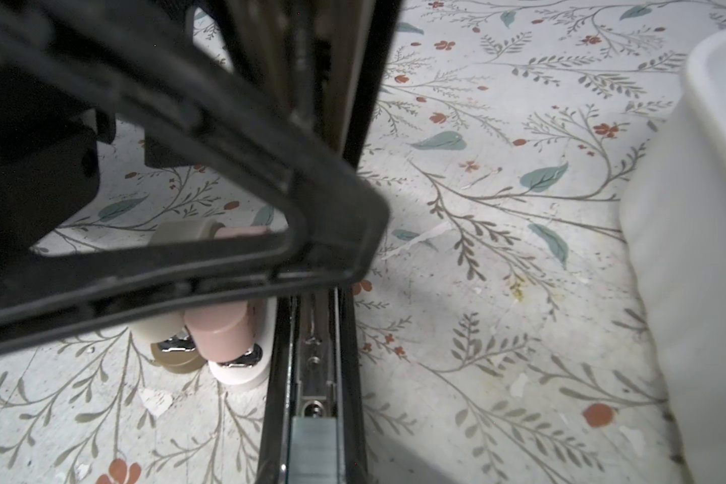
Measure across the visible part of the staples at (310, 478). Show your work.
Physical size ≈ 1.1 cm
Edges: (287, 478), (338, 479)
Apparent size = sqrt((338 - 287)^2 + (479 - 478)^2) = 51 px
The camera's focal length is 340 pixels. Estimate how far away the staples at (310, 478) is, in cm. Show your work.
Depth = focal length * physical size / apparent size = 340 * 1.1 / 51 = 7.3 cm
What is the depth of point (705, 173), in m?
0.107
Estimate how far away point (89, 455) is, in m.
0.133
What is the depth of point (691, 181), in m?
0.114
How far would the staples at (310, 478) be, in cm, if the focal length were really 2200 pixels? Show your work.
Depth = focal length * physical size / apparent size = 2200 * 1.1 / 51 = 47.5 cm
